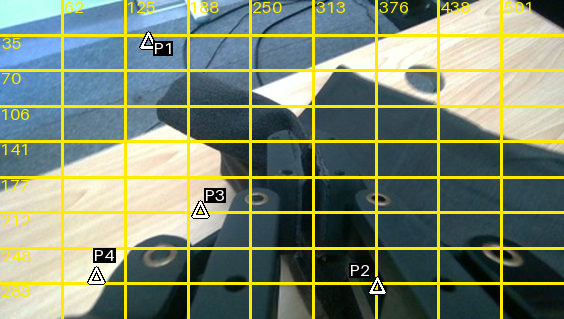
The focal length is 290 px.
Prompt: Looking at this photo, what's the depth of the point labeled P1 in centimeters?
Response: About 132.0cm

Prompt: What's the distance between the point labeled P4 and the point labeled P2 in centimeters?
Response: About 25.2cm

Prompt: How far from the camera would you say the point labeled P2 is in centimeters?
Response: About 7.3cm

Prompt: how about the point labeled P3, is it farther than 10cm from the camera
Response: Yes

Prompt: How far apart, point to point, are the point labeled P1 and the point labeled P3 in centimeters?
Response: About 132.3cm

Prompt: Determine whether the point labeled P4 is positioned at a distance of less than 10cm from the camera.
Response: No

